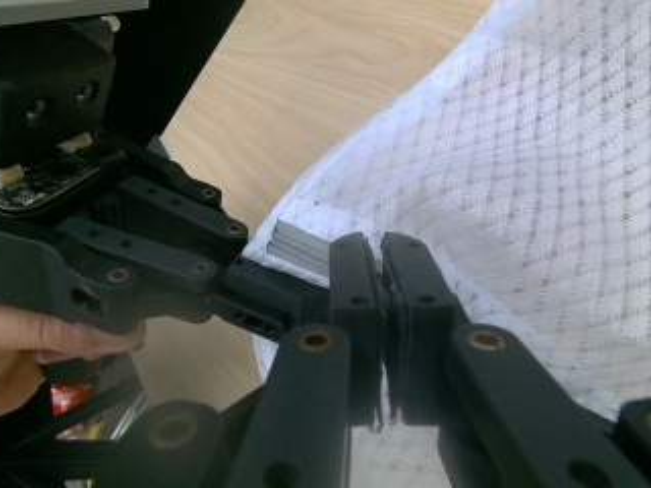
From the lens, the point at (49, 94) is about 127 millimeters away.
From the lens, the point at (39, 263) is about 114 millimeters away.
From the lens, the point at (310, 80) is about 275 millimeters away.
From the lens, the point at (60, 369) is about 180 millimeters away.
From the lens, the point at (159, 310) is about 123 millimeters away.
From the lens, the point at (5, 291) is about 120 millimeters away.
